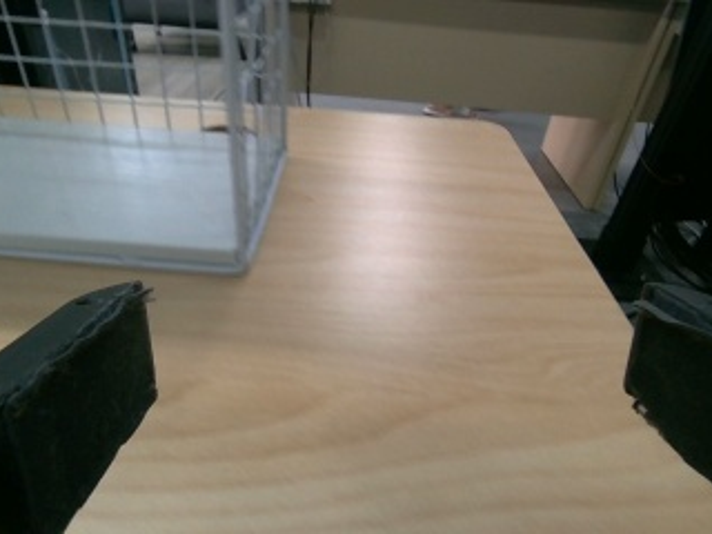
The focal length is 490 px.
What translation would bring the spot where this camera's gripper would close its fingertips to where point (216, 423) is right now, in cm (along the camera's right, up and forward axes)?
(-5.9, -5.2, 6.7)

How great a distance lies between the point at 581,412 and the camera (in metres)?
0.194

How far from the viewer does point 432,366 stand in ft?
0.688

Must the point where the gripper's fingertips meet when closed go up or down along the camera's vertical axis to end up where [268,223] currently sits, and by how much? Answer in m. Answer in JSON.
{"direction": "up", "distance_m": 0.033}

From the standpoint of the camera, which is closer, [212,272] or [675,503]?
[675,503]

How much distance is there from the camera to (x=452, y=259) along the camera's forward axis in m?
0.275

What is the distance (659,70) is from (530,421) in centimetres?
176.5

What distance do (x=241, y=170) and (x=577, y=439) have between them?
0.182 m

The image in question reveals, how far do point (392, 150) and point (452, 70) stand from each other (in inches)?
52.25

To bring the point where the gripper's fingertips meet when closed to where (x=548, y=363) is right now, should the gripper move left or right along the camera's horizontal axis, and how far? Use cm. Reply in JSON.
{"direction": "right", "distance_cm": 7.8}

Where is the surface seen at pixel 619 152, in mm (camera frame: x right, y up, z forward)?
(936, 407, 1725)

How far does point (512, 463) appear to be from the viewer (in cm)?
17.4

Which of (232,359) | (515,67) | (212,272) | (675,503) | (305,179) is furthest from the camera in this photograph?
(515,67)

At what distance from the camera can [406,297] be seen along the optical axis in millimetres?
245

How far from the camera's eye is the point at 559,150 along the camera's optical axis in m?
1.981

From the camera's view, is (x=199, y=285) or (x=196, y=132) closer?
(x=199, y=285)

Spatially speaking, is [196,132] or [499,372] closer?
[499,372]

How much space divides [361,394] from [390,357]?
2.5cm

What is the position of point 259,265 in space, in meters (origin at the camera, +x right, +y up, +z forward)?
(-0.052, 0.001, 0.260)

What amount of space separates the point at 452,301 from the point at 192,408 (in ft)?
0.434

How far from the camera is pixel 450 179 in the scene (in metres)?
0.357

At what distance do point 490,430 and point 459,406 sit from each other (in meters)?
0.015

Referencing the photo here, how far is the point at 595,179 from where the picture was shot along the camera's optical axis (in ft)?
5.874

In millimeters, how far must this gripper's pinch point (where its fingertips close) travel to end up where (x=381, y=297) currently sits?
132

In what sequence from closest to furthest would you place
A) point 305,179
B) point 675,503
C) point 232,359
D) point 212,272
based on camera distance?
point 675,503
point 232,359
point 212,272
point 305,179

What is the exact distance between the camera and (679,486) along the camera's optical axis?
171 mm

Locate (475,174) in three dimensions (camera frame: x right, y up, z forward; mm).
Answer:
(90, 70, 366)
